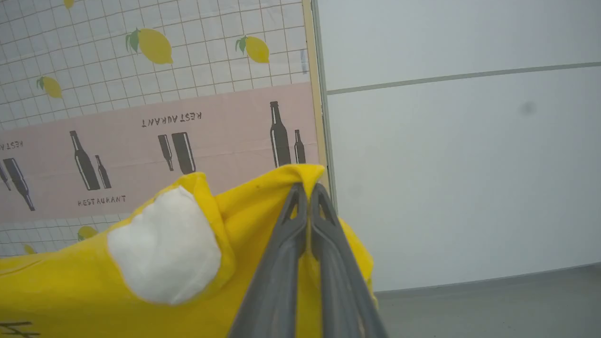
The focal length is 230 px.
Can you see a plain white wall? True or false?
true
